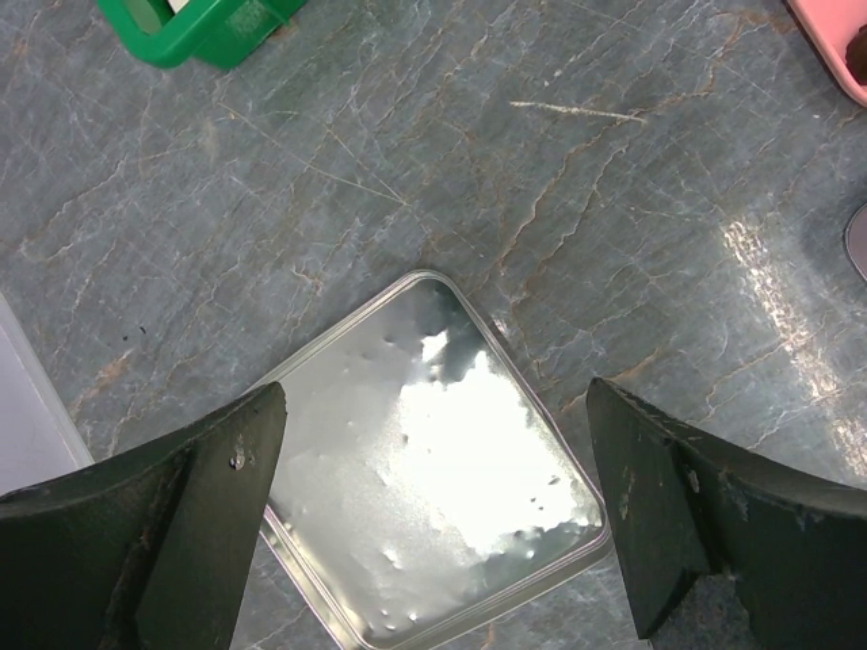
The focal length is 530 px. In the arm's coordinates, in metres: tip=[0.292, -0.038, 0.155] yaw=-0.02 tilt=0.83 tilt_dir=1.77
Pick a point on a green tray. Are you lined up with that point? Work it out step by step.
Green tray: pixel (218, 33)
Going straight down, the gripper lands at: (500, 340)
Offset right in the image ≈ -0.134 m
Offset up in the image ≈ 0.156 m
Image right, in the arm's axes = (cos(yaw), sin(yaw)) = (cos(-0.02), sin(-0.02)) = (1.000, -0.020)
Image up, in the arm's axes = (-sin(yaw), cos(yaw)) = (0.020, 1.000)
Move = offset right * image right + offset up * image up = -0.134 * (1.000, -0.020) + 0.156 * (0.020, 1.000) = (-0.131, 0.159) m
New position = tip + move = (0.292, -0.038) + (-0.131, 0.159) = (0.161, 0.121) m
Length of the move = sqrt((-0.131)^2 + 0.159^2) = 0.206 m
Lined up (within 0.02 m)? 0.206 >= 0.02, so no
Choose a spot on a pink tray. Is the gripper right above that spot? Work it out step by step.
Pink tray: pixel (832, 23)
Going straight down, the gripper lands at: (500, 340)
Offset right in the image ≈ 0.150 m
Offset up in the image ≈ 0.146 m
Image right, in the arm's axes = (cos(yaw), sin(yaw)) = (cos(-0.02), sin(-0.02)) = (1.000, -0.020)
Image up, in the arm's axes = (-sin(yaw), cos(yaw)) = (0.020, 1.000)
Move = offset right * image right + offset up * image up = 0.150 * (1.000, -0.020) + 0.146 * (0.020, 1.000) = (0.153, 0.143) m
New position = tip + move = (0.292, -0.038) + (0.153, 0.143) = (0.445, 0.105) m
Length of the move = sqrt(0.153^2 + 0.143^2) = 0.209 m
Lined up (within 0.02 m)? 0.209 >= 0.02, so no
